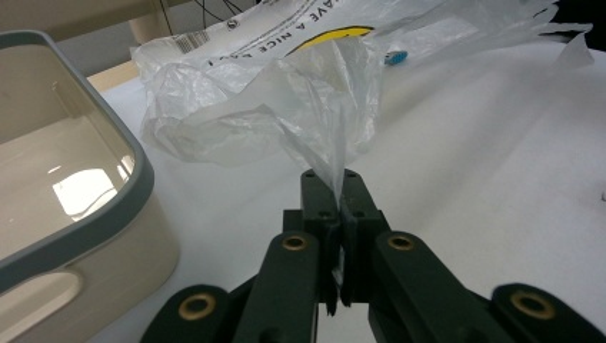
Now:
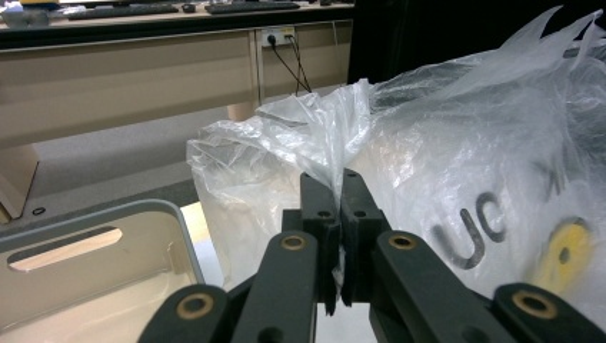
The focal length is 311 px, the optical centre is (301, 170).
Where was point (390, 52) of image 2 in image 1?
out of view
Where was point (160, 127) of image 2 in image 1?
hidden
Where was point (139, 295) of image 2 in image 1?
[38, 138]
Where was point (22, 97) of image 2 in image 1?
out of view
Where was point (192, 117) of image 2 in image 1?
[94, 48]
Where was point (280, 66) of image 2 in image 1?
out of view
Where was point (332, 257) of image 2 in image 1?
on the gripper
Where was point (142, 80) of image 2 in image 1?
out of view
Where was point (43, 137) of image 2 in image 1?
out of view
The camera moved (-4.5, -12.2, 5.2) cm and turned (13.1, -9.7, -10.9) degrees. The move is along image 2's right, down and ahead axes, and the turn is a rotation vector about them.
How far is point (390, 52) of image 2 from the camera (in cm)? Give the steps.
Match in image 1: out of view, so can't triangulate
Estimated depth ≈ 133.7 cm
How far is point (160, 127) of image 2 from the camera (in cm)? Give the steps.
Match in image 1: hidden, so can't triangulate
Estimated depth ≈ 222.5 cm
